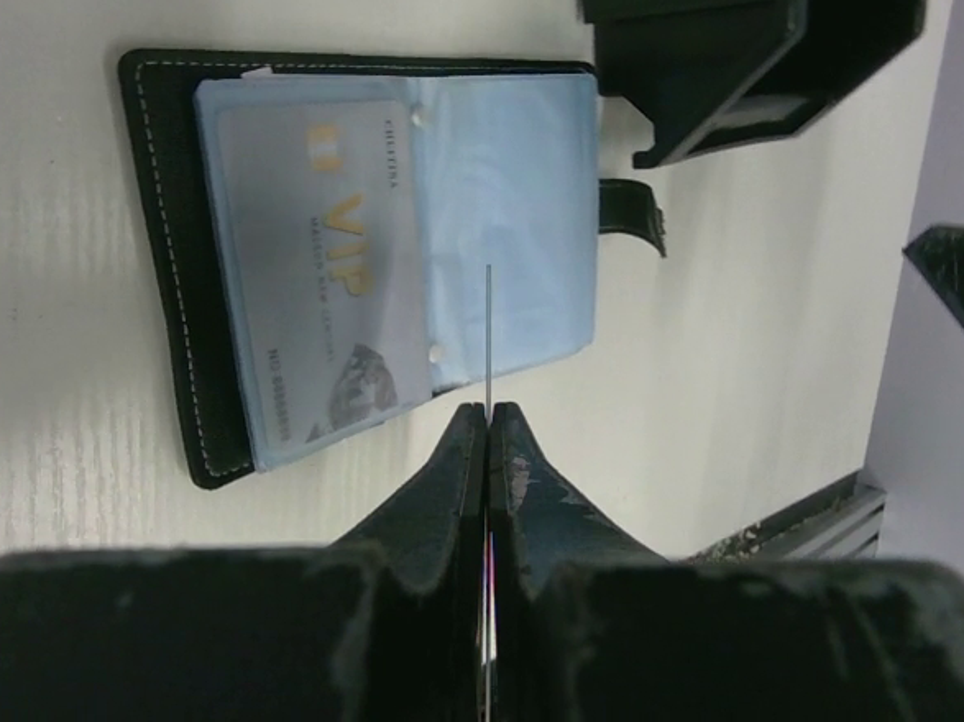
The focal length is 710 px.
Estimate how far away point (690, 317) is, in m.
0.35
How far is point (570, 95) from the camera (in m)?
0.23
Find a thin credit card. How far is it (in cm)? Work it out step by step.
Location: (316, 156)
Endpoints: (311, 106), (342, 434)
Size in pixels = sqrt((342 - 311)^2 + (434 - 106)^2) = 329 px
Actual size: about 8.6 cm
Distance = focal length * actual size / size in pixels = 710 * 8.6 / 329 = 18.6 cm
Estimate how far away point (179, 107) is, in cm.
15.3
